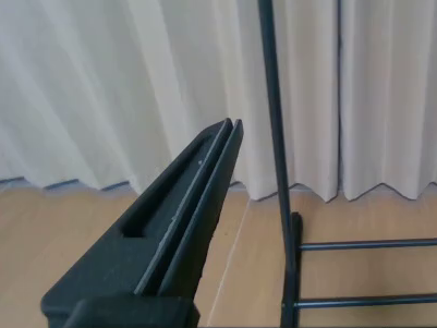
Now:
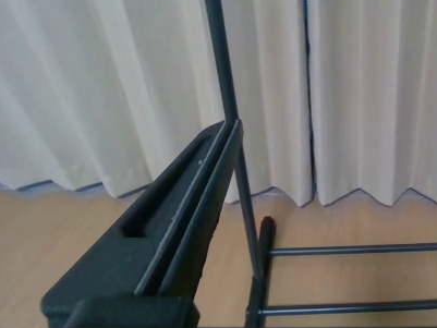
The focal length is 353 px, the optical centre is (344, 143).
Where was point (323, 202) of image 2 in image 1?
[348, 197]
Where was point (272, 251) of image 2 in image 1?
[302, 245]
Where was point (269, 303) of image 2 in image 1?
[302, 296]
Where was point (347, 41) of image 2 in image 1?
[377, 39]
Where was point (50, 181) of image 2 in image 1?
[77, 180]
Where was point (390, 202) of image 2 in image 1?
[414, 196]
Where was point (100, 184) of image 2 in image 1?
[127, 183]
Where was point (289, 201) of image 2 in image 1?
[315, 196]
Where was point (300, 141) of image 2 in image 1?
[328, 137]
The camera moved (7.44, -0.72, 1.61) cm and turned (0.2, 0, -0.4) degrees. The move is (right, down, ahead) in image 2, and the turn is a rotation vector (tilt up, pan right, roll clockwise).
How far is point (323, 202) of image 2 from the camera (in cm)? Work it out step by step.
Match in image 1: (348, 197)
Lens distortion: small
Without the rotation = (348, 197) rotated by (-0.2, 0, 0.4) degrees = (348, 198)
Disparity in x = 348 - 323 = 25 px
Pixels from centre = 348 - 344 = 4 px
Depth = (focal length · move right - pixels from centre · move ahead) / disparity = (353 · 7.44 - 4 · 1.61) / 25 = (2626.32 - 6.44) / 25 = 2619.88 / 25 = 104.8 cm
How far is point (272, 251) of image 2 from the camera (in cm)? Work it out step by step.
Match in image 1: (302, 245)
Lens distortion: small
Without the rotation = (302, 245) rotated by (-0.2, 0, 0.4) degrees = (301, 246)
Disparity in x = 301 - 272 = 29 px
Pixels from centre = 301 - 344 = -43 px
Depth = (focal length · move right - pixels from centre · move ahead) / disparity = (353 · 7.44 - (-43) · 1.61) / 29 = (2626.32 - (-69.23)) / 29 = 2695.55 / 29 = 93.0 cm
